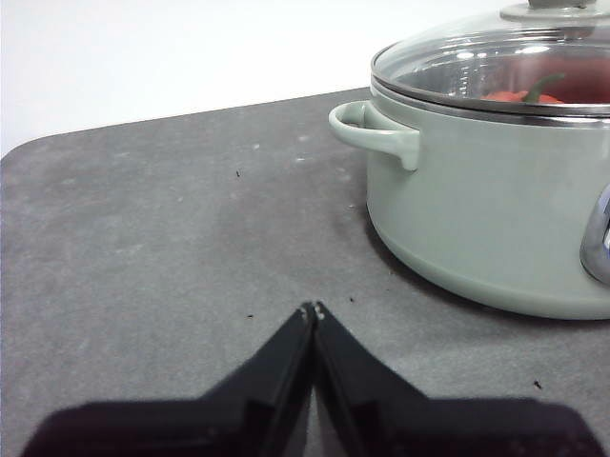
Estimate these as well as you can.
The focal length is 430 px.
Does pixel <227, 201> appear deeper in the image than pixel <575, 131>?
Yes.
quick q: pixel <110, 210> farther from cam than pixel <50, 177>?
No.
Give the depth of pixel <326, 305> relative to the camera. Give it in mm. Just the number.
309
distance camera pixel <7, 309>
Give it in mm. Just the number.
338
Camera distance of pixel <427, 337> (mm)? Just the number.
274
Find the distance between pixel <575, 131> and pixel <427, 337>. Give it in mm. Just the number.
144
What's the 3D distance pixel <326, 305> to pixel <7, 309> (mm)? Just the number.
250
